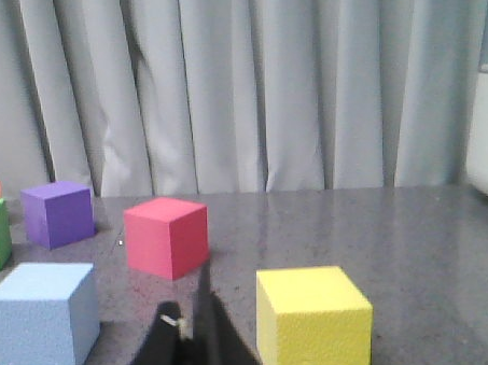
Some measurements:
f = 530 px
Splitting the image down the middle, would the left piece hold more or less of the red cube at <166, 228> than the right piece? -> more
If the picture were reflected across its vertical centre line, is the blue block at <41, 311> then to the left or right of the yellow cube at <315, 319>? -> right
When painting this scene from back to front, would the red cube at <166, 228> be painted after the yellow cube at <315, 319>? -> no
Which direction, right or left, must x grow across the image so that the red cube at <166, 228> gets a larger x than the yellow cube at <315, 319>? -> left
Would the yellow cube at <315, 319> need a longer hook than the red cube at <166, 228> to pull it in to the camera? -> no
